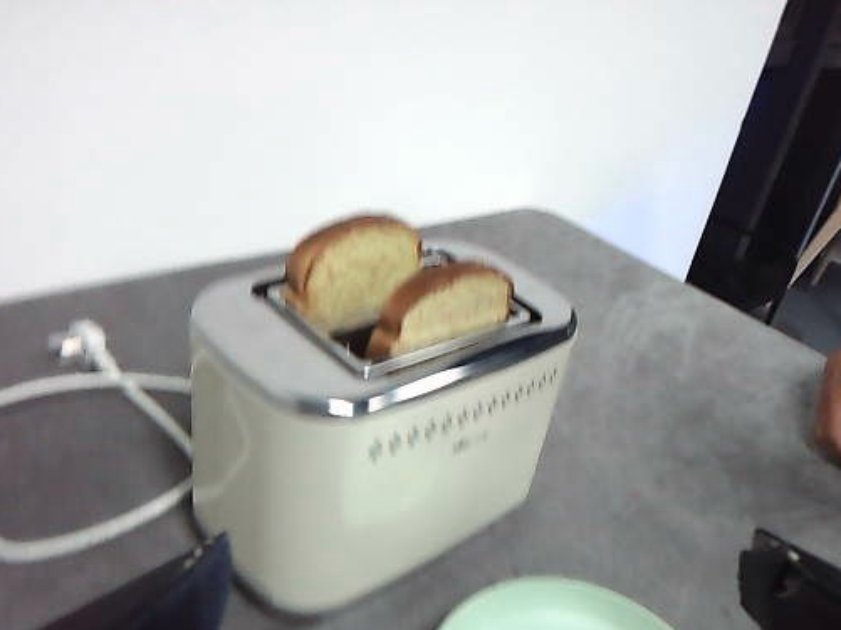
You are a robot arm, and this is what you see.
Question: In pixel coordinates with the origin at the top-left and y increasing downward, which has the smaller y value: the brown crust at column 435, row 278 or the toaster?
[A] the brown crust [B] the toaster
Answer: [A] the brown crust

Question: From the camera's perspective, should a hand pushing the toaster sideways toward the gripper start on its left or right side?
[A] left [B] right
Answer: [A] left

